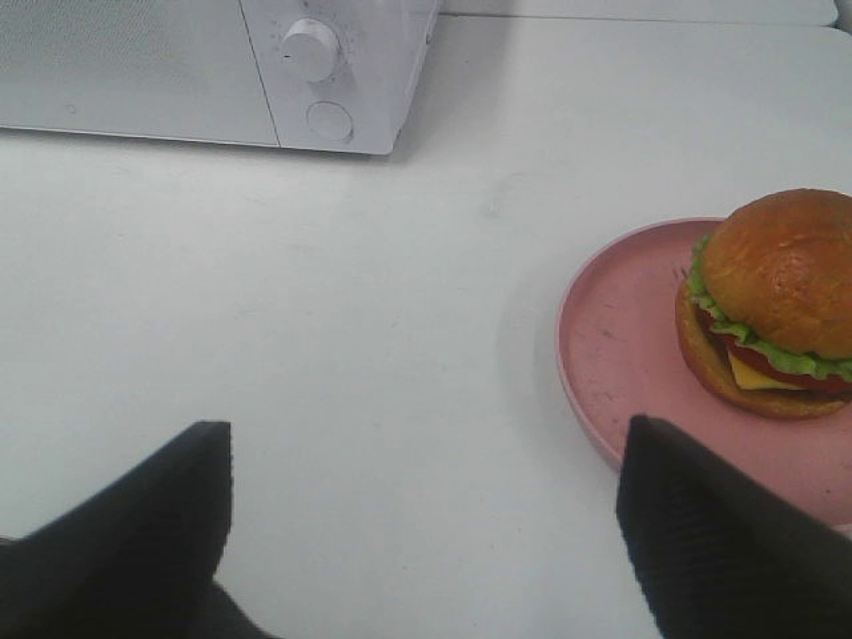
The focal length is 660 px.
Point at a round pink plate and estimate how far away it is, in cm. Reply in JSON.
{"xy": [619, 334], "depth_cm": 41.2}
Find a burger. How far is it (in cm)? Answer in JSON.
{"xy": [779, 300], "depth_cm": 31.2}
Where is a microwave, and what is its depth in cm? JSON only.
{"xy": [201, 68], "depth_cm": 49.3}
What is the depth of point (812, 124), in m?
0.556
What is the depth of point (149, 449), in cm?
39.2
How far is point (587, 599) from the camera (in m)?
0.328
